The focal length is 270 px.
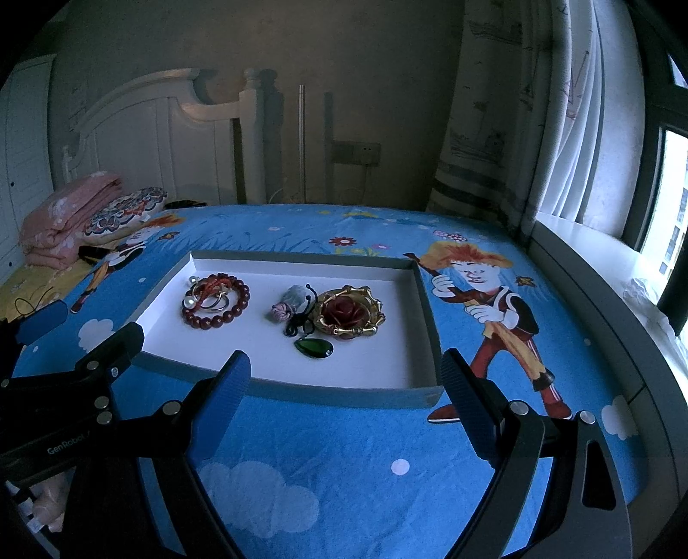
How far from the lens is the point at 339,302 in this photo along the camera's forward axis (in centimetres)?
24.6

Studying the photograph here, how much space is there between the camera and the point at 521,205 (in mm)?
426

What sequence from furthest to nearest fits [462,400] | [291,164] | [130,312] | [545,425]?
[291,164] → [130,312] → [462,400] → [545,425]

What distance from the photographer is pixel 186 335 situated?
0.23m

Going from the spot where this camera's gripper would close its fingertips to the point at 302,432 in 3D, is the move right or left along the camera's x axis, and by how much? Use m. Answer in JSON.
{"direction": "left", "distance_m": 0.032}

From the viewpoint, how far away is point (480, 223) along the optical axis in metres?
0.52

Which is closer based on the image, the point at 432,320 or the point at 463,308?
the point at 432,320

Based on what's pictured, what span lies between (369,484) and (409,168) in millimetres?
957

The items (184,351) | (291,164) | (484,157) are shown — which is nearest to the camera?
(184,351)

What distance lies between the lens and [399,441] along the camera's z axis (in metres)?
0.16

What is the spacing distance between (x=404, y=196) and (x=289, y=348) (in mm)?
862

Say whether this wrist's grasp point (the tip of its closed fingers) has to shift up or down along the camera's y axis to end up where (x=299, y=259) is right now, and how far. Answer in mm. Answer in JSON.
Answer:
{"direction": "up", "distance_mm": 65}

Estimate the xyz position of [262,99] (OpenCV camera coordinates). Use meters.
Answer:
(-0.304, -0.672, 0.759)

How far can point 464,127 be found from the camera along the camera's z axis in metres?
0.56

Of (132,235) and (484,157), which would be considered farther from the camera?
(484,157)

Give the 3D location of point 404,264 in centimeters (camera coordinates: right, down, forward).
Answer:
(6.8, -2.3, 30.4)

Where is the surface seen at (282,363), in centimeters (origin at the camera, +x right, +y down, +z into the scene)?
(-5.5, 6.7, 21.6)

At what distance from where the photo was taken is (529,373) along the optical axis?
20.5 centimetres

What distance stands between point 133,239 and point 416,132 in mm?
908

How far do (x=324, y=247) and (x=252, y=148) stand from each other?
0.71 metres

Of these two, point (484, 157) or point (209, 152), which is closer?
point (484, 157)

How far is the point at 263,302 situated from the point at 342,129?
2.633 ft

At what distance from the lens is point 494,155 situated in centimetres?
54.7

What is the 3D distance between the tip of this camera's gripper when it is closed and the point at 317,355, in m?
0.10

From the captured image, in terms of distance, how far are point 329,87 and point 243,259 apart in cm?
79.7

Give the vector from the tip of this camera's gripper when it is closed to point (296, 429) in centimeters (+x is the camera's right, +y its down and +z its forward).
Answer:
(-3.7, 6.8, 4.0)

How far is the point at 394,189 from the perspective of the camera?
93.9cm
